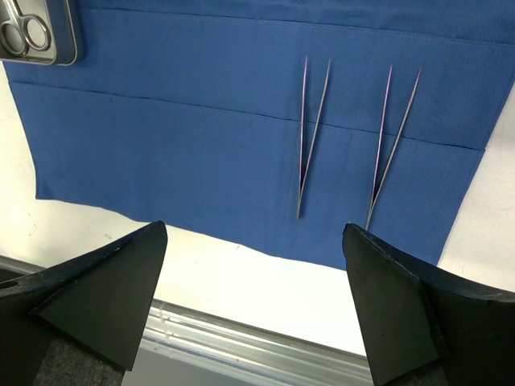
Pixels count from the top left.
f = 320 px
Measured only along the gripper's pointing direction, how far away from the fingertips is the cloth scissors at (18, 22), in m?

0.21 m along the approach axis.

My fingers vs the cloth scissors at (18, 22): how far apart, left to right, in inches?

About 8 in to the left.

